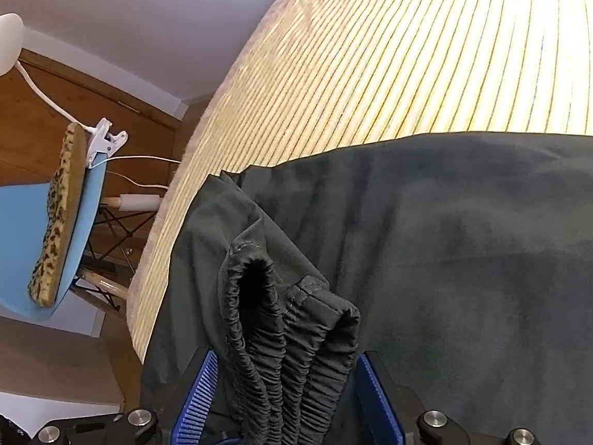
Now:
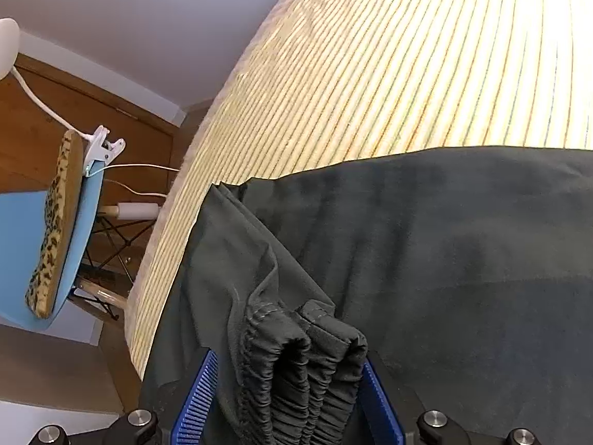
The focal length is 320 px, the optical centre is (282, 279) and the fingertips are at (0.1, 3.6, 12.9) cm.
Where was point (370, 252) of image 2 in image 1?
[360, 231]
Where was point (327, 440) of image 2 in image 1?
[321, 410]
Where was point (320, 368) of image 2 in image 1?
[312, 336]
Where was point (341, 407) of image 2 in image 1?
[335, 378]
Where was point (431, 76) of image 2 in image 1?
[420, 69]
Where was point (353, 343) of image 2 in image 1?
[345, 314]
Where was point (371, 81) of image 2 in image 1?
[364, 74]
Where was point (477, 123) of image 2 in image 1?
[462, 111]
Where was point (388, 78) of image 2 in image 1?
[380, 71]
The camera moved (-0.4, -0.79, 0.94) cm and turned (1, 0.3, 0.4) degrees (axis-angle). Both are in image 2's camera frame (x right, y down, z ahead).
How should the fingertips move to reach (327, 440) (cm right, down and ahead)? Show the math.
Same point in image 1: (321, 410)
Lens distortion: too large to triangulate
Depth by eye ≈ 12.6 cm
Right of the camera ≈ 1.9 cm
Down from the camera ≈ 7.0 cm
Offset = (right, down, depth) - fingertips = (1.9, 7.0, 12.6) - (0.1, 3.6, 12.9) = (1.8, 3.4, -0.3) cm
Is that point where the fingertips would close? no
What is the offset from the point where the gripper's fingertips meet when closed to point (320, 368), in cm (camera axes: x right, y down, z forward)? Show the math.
Same point in image 1: (312, 336)
Lens distortion: too large to triangulate
Depth by eye ≈ 12.0 cm
Right of the camera ≈ 1.5 cm
Down from the camera ≈ 3.5 cm
Offset = (right, down, depth) - fingertips = (1.5, 3.5, 12.0) - (0.1, 3.6, 12.9) = (1.4, -0.1, -0.9) cm
Is that point where the fingertips would close? yes
